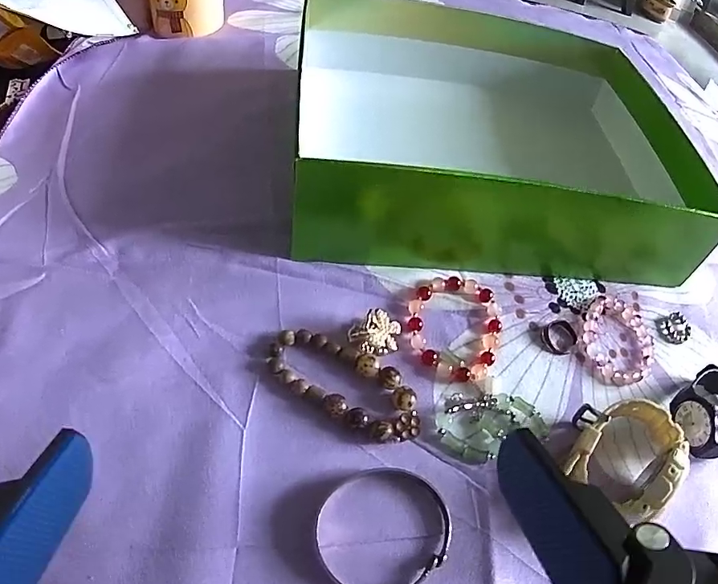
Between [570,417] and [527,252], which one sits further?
[527,252]

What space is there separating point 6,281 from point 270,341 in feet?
0.522

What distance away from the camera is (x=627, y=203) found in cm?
23.0

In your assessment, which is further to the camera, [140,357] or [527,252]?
[527,252]

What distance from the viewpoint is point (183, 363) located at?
0.734ft

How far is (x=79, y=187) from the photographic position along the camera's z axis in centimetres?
27.4

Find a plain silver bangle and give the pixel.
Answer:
(383, 533)

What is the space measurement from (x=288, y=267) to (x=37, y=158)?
204 mm

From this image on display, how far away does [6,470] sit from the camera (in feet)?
0.579

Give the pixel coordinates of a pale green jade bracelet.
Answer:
[485,421]

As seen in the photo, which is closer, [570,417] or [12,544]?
[12,544]

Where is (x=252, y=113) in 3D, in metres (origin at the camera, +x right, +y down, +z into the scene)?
(-0.074, -0.129, 0.335)

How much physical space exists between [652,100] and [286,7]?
361mm

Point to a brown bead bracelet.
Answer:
(344,381)

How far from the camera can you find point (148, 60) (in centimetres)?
36.4

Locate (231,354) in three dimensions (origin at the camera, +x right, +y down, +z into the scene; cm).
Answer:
(-6.1, 3.0, 23.1)

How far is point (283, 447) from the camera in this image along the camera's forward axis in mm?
211

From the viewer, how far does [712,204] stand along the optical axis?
264 mm

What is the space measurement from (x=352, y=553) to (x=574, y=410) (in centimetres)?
13.7

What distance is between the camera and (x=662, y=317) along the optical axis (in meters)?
0.286

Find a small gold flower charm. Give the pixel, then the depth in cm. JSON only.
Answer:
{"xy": [375, 334], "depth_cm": 23.5}
